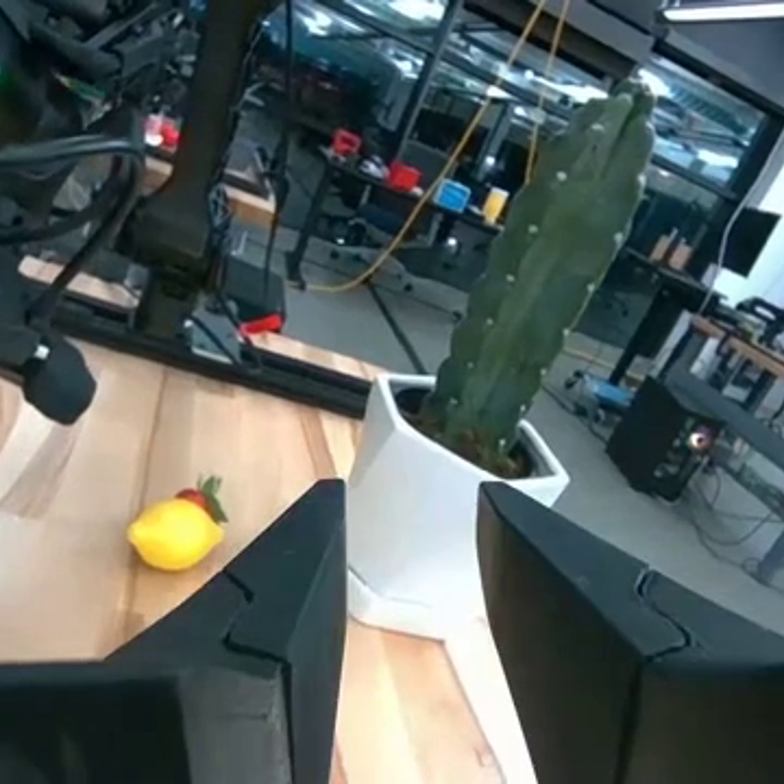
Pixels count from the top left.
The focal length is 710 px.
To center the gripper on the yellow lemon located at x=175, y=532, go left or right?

Left

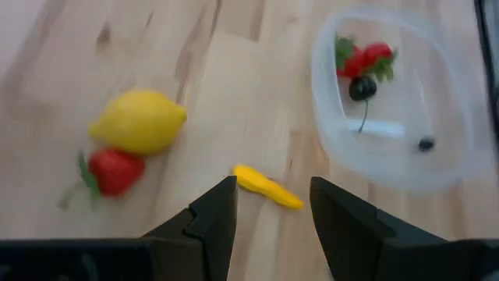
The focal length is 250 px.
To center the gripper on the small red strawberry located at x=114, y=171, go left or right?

Left

